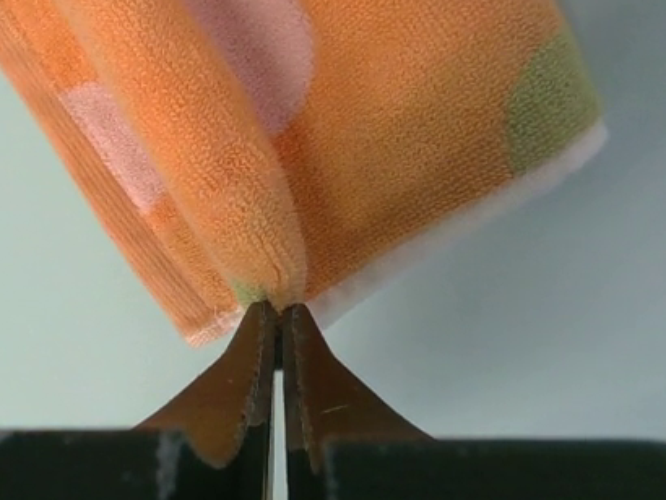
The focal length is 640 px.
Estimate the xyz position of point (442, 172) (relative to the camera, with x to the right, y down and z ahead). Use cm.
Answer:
(2.7, -1.9, 16.0)

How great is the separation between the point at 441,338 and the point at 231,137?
0.083 metres

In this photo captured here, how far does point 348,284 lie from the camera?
0.553 ft

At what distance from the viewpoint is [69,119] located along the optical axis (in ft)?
0.538

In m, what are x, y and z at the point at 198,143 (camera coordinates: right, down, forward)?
(-0.031, -0.025, 0.146)

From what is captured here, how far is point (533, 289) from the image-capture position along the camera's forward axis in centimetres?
17.5

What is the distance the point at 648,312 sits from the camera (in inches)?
6.72

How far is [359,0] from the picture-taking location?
15.2 centimetres

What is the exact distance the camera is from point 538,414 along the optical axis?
18.5 cm

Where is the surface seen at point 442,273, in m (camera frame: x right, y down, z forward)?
(0.030, 0.006, 0.177)

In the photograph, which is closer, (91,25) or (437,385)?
(91,25)

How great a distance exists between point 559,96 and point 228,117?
0.079m

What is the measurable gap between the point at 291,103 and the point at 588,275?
0.291ft

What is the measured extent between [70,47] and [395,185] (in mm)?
90

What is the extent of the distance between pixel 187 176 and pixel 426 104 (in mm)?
59

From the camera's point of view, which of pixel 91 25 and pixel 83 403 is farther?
pixel 83 403

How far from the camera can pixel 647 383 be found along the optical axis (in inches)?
6.93

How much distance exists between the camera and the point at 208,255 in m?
0.156

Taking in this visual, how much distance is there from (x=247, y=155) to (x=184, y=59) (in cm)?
2.6

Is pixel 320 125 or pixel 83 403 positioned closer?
pixel 320 125

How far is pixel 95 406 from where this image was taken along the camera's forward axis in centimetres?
21.0
